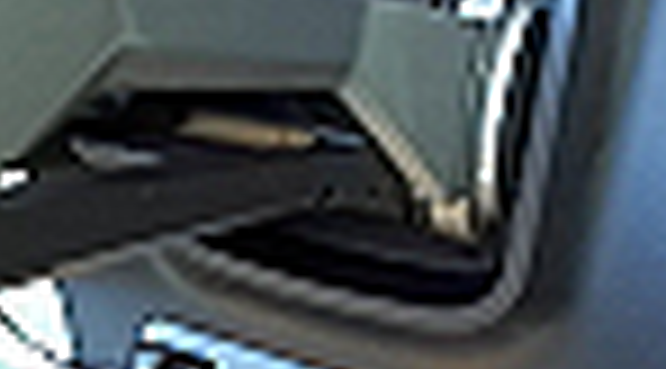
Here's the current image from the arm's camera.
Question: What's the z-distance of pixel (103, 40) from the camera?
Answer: about 0.152 m

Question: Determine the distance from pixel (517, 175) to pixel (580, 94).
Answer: about 0.055 m

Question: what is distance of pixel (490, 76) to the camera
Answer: about 0.316 m

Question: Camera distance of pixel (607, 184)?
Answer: about 0.372 m

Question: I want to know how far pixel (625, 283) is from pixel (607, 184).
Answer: about 0.045 m

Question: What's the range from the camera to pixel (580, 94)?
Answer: about 0.375 m

